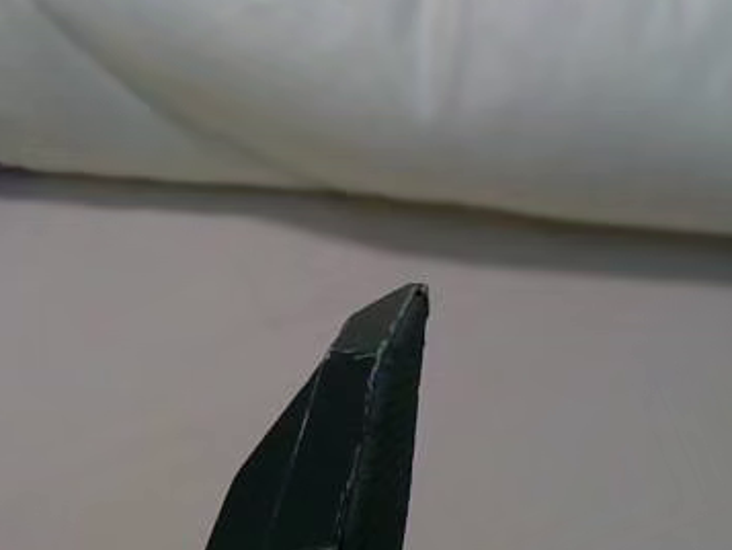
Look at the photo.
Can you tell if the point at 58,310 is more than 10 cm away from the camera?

yep

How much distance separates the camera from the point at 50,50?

roughly 25.2 cm

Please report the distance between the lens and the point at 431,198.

roughly 25.9 cm

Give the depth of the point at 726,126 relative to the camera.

roughly 23.0 cm

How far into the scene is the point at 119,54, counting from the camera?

roughly 24.9 cm

